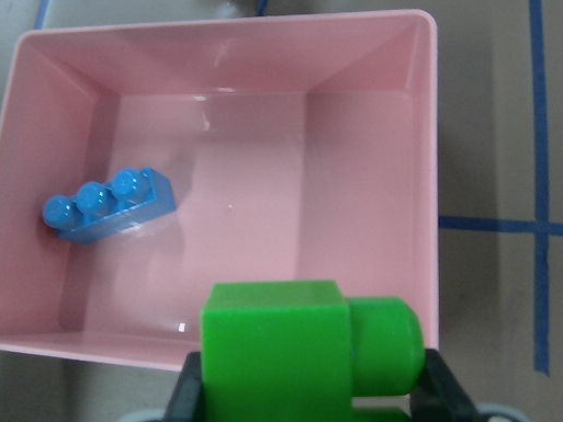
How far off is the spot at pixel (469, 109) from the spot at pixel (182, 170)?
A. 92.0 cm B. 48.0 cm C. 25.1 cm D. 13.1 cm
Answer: C
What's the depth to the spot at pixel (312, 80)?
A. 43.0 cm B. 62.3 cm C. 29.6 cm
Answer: A
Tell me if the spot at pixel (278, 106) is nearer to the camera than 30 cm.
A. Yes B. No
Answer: B
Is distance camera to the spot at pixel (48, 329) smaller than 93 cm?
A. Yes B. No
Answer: A
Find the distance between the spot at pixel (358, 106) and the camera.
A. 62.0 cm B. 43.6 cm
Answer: B
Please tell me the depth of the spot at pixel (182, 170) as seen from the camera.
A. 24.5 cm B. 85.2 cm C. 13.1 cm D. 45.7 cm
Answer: D
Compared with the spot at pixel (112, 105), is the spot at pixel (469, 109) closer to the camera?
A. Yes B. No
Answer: A
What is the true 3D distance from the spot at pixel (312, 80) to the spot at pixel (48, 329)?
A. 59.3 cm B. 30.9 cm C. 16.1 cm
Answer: B
